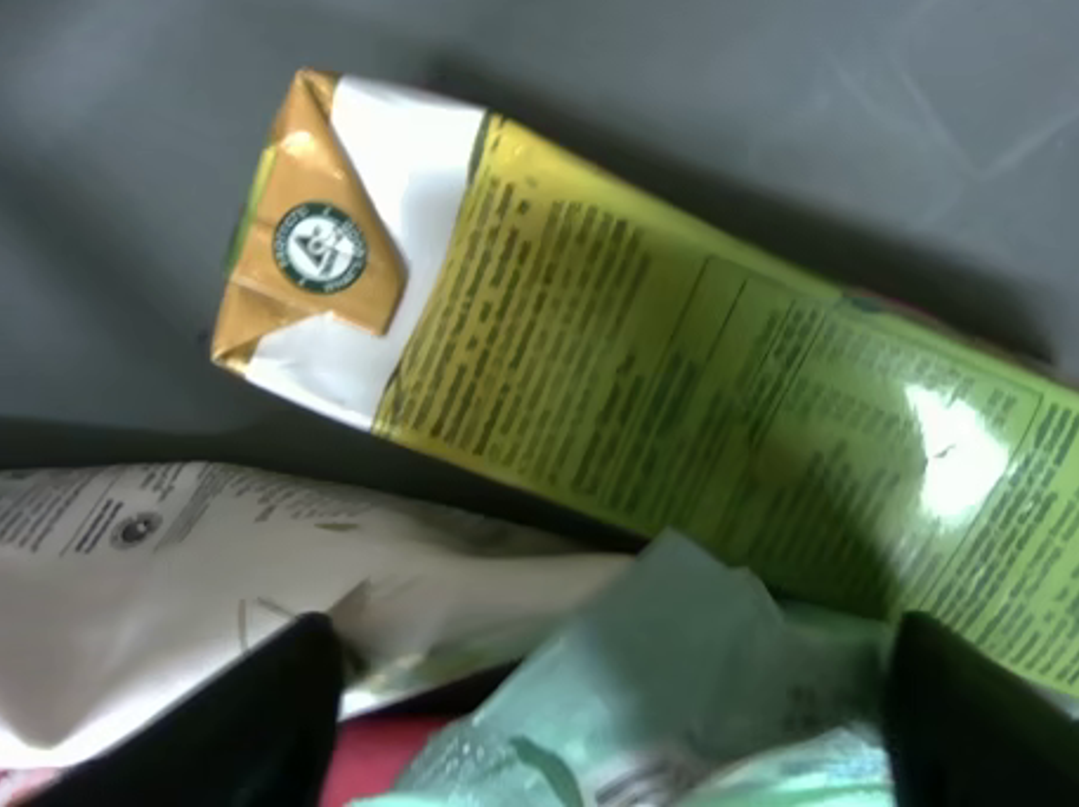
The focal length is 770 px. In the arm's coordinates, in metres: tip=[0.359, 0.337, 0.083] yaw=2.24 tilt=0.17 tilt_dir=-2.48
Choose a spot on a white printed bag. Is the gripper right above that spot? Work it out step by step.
White printed bag: at (79, 558)
Where the gripper would land: (594, 655)
Error right in the image ≈ -0.084 m
Error up in the image ≈ -0.003 m
Image right, in the arm's axes = (cos(yaw), sin(yaw)) = (cos(2.24), sin(2.24)) = (-0.620, 0.784)
Image up, in the arm's axes = (-sin(yaw), cos(yaw)) = (-0.784, -0.620)
Move = error right × image right + error up × image up = -0.084 × (-0.620, 0.784) + (-0.003) × (-0.784, -0.620) = (0.054, -0.064) m
New position = tip + move = (0.359, 0.337) + (0.054, -0.064) = (0.413, 0.273) m
Length of the move = √(0.054² + (-0.064)²) = 0.084 m
Lined up (within 0.02 m)? 0.084 ≥ 0.02, so no
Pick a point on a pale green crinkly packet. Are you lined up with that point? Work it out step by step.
Pale green crinkly packet: at (716, 652)
Where the gripper would land: (594, 655)
Error right in the image ≈ 0.014 m
Error up in the image ≈ 0.006 m
Image right, in the arm's axes = (cos(yaw), sin(yaw)) = (cos(2.24), sin(2.24)) = (-0.620, 0.784)
Image up, in the arm's axes = (-sin(yaw), cos(yaw)) = (-0.784, -0.620)
Move = error right × image right + error up × image up = 0.014 × (-0.620, 0.784) + 0.006 × (-0.784, -0.620) = (-0.013, 0.007) m
New position = tip + move = (0.359, 0.337) + (-0.013, 0.007) = (0.346, 0.344) m
Length of the move = √((-0.013)² + 0.007²) = 0.015 m
Lined up (within 0.02 m)? 0.015 < 0.02, so yes
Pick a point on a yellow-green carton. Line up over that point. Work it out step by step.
Yellow-green carton: at (789, 407)
Where the gripper would land: (594, 655)
Error right in the image ≈ 0.026 m
Error up in the image ≈ 0.028 m
Image right, in the arm's axes = (cos(yaw), sin(yaw)) = (cos(2.24), sin(2.24)) = (-0.620, 0.784)
Image up, in the arm's axes = (-sin(yaw), cos(yaw)) = (-0.784, -0.620)
Move = error right × image right + error up × image up = 0.026 × (-0.620, 0.784) + 0.028 × (-0.784, -0.620) = (-0.038, 0.003) m
New position = tip + move = (0.359, 0.337) + (-0.038, 0.003) = (0.321, 0.340) m
Length of the move = √((-0.038)² + 0.003²) = 0.038 m
Already lined up (within 0.02 m)? 0.038 ≥ 0.02, so no
